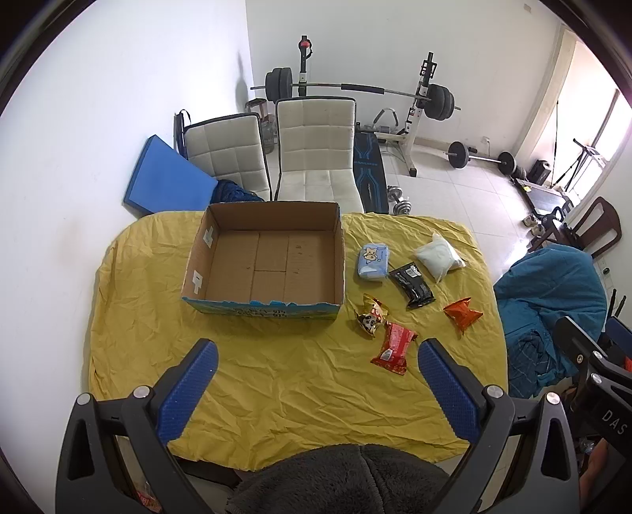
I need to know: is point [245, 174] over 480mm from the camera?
Yes.
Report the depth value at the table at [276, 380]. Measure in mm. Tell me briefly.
Close to 464mm.
